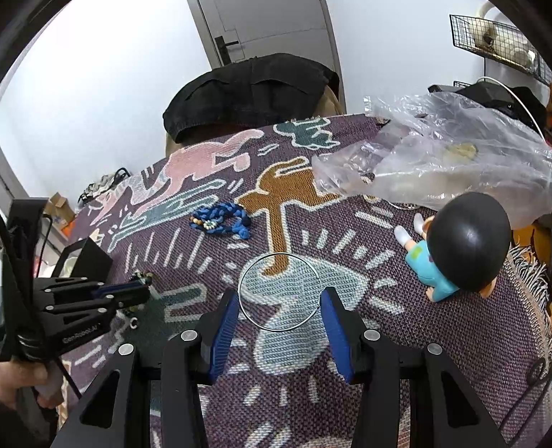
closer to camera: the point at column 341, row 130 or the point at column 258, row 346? the point at column 258, row 346
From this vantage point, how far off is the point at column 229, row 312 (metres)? 0.093 meters
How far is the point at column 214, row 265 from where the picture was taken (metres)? 0.220 meters
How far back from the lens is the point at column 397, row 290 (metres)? 0.153 meters
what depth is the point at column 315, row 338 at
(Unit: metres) 0.145 meters
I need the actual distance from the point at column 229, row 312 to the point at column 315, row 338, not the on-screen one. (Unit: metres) 0.085 meters
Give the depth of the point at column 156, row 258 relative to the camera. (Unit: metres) 0.251 meters
